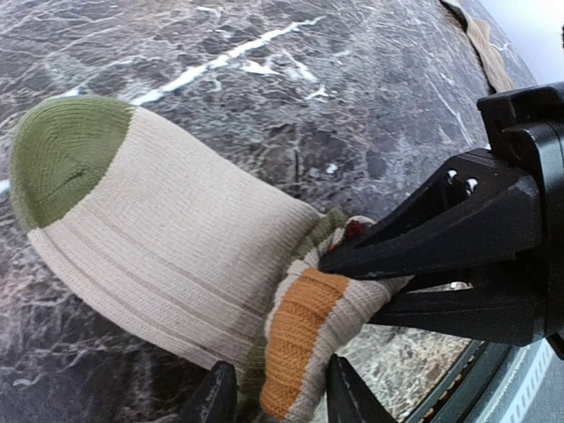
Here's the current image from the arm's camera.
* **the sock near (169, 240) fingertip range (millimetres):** 62
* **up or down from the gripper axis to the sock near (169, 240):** up
